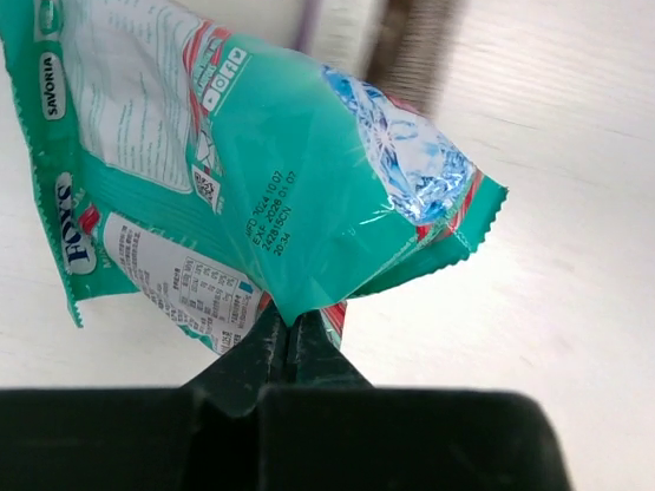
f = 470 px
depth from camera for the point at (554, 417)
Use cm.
about 25.5 centimetres

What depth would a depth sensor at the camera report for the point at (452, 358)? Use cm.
about 23.9 centimetres

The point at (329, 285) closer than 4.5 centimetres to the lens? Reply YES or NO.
NO

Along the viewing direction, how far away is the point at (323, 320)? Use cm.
about 12.2 centimetres

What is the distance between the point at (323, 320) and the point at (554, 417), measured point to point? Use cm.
about 19.8 centimetres

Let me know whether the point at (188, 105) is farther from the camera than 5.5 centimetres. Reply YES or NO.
YES

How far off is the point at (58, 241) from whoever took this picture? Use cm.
about 16.4 centimetres

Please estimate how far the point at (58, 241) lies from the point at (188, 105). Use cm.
about 8.2 centimetres

